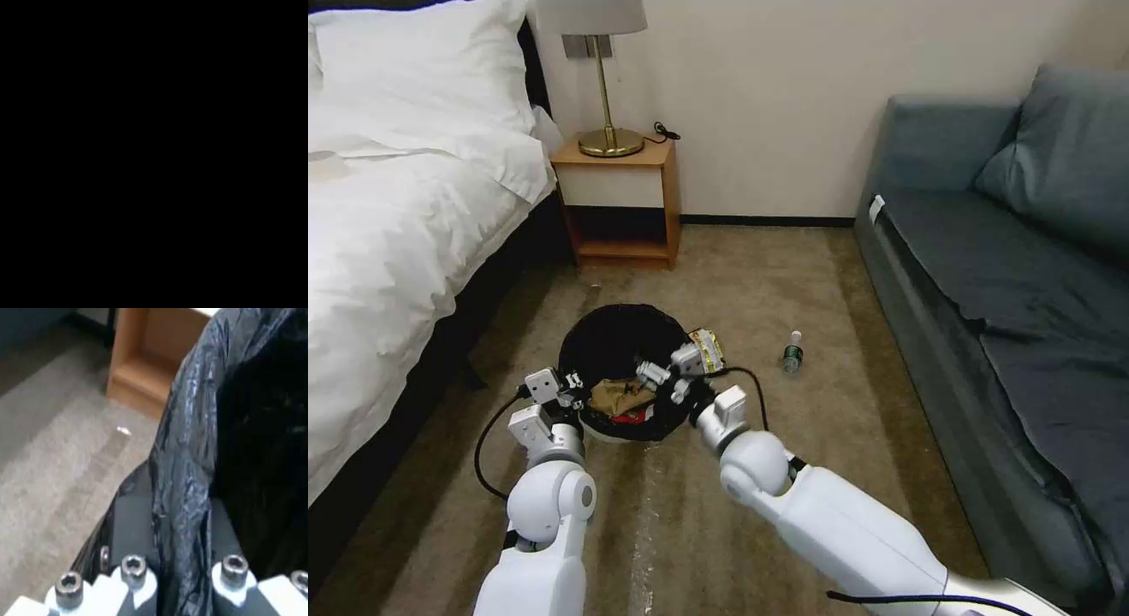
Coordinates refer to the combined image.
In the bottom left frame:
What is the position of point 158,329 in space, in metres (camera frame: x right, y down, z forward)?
(0.014, -0.372, 1.243)

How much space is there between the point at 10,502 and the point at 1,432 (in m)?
0.20

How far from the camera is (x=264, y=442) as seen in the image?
202mm

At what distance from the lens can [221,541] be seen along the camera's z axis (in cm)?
10.2

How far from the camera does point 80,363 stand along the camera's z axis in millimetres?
1162

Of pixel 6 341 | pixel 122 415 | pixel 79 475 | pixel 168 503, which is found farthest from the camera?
pixel 122 415

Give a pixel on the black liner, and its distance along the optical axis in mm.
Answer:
(187, 531), 97 mm

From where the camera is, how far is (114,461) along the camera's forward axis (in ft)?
2.74

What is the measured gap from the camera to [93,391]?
3.442 feet

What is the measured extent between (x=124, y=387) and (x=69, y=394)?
0.17 m

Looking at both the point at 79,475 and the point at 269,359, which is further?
the point at 79,475

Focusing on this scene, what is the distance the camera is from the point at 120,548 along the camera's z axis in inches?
3.86

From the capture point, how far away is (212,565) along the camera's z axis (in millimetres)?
94

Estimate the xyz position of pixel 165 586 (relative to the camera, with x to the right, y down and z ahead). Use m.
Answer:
(0.003, 0.028, 0.093)

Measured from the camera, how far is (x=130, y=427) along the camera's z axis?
96.7 centimetres

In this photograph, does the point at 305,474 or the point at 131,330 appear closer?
the point at 305,474

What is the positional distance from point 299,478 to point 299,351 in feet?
0.22
